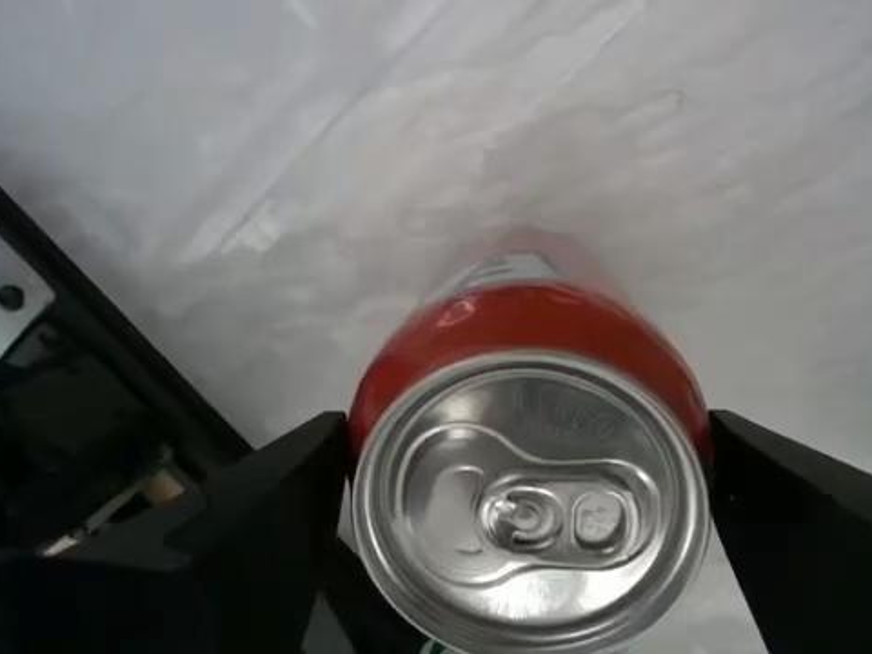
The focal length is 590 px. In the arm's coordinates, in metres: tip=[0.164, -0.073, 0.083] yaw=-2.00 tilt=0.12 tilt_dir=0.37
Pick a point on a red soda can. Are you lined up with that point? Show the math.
Red soda can: at (529, 336)
Spot straight below the gripper: (513, 435)
Offset right in the image ≈ 0.001 m
Offset up in the image ≈ 0.024 m
Image right, in the arm's axes = (cos(yaw), sin(yaw)) = (cos(-2.00), sin(-2.00)) = (-0.416, -0.909)
Image up, in the arm's axes = (-sin(yaw), cos(yaw)) = (0.909, -0.416)
Move = offset right × image right + offset up × image up = 0.001 × (-0.416, -0.909) + 0.024 × (0.909, -0.416) = (0.021, -0.011) m
Target = tip + move = (0.164, -0.073) + (0.021, -0.011) = (0.185, -0.084) m
Length of the move = √(0.021² + (-0.011)²) = 0.024 m
Lined up (within 0.02 m)? 0.024 ≥ 0.02, so no
